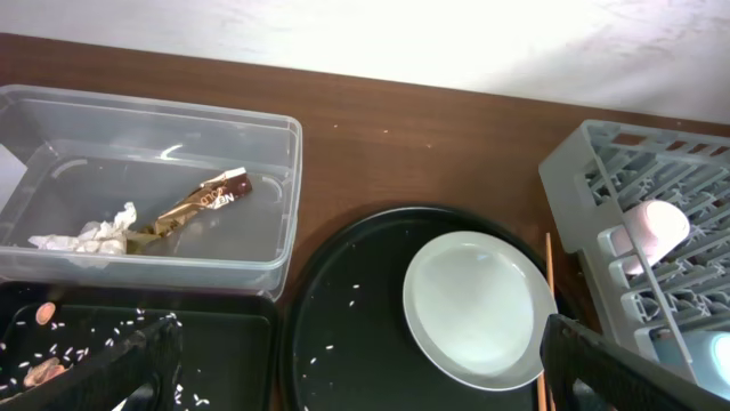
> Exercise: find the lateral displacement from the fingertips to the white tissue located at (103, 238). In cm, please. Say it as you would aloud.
Left by twenty-seven centimetres.
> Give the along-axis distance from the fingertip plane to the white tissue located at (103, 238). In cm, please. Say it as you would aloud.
Twenty-five centimetres.
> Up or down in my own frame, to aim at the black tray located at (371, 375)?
Down.
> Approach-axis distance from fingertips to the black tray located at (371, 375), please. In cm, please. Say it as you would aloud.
Twenty centimetres.
